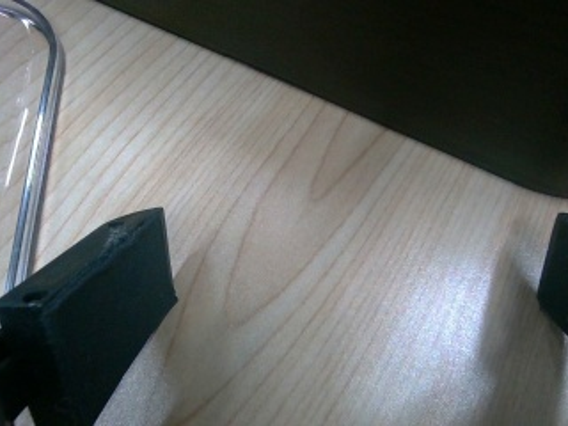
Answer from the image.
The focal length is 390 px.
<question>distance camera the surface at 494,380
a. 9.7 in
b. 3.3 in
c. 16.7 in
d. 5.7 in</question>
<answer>b</answer>
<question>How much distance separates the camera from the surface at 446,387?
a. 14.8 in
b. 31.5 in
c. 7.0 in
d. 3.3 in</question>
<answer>d</answer>
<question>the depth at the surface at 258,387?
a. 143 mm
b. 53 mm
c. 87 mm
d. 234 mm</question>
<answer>c</answer>
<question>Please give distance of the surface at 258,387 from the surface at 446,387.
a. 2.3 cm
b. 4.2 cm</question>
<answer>b</answer>
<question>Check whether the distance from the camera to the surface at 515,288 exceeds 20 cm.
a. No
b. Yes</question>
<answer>a</answer>
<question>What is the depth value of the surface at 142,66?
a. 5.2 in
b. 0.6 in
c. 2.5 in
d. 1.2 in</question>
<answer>a</answer>
